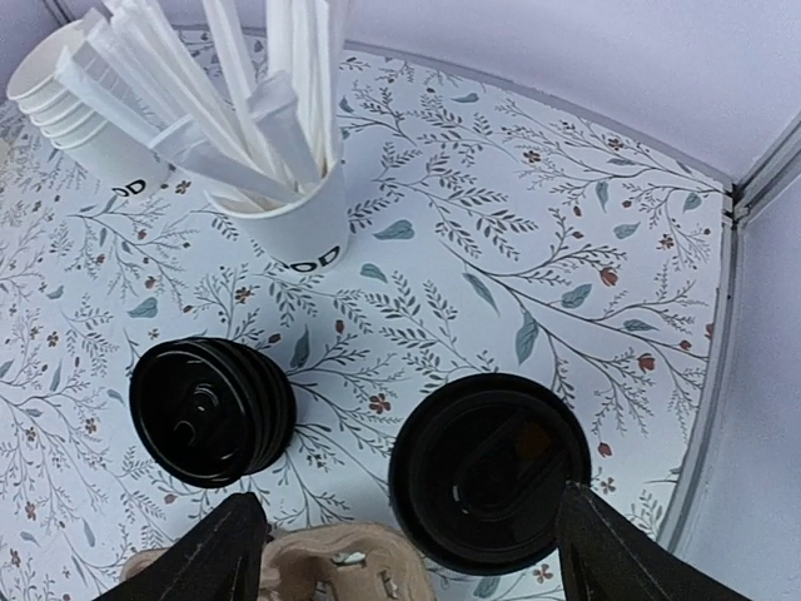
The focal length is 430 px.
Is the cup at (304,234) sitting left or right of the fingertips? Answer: left
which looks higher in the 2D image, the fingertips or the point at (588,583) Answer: the fingertips
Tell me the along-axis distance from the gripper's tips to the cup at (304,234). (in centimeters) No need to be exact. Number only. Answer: 18
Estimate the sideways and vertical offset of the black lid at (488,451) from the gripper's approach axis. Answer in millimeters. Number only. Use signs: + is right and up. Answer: (+33, -35)
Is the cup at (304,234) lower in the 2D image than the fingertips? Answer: no
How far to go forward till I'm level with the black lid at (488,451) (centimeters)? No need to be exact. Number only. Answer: 6
